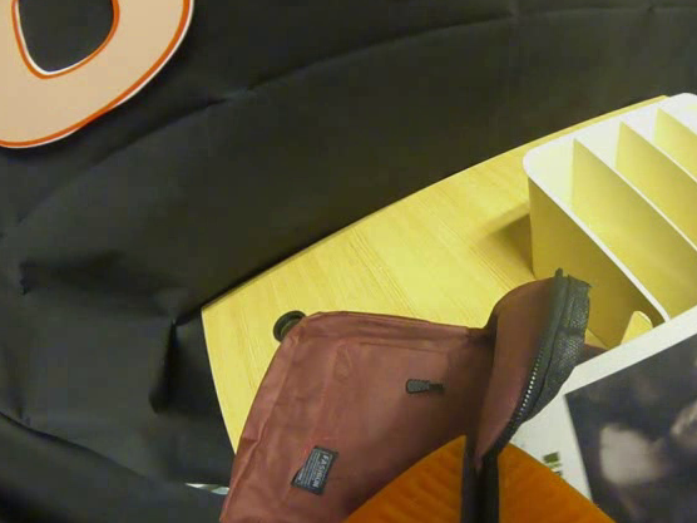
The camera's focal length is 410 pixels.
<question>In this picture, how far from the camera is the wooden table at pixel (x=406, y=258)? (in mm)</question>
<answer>I'd estimate 581 millimetres.</answer>
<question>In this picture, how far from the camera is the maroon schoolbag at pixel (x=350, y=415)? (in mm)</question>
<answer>I'd estimate 360 millimetres.</answer>
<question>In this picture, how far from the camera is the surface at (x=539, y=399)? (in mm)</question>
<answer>I'd estimate 124 millimetres.</answer>
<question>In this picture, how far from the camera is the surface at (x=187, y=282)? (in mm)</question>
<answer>I'd estimate 581 millimetres.</answer>
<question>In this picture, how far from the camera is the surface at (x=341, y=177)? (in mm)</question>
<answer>I'd estimate 554 millimetres.</answer>
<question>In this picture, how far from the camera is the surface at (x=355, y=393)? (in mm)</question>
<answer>I'd estimate 376 millimetres.</answer>
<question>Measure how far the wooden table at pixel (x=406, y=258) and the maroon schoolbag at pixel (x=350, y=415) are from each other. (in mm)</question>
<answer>Best guess: 293 millimetres.</answer>
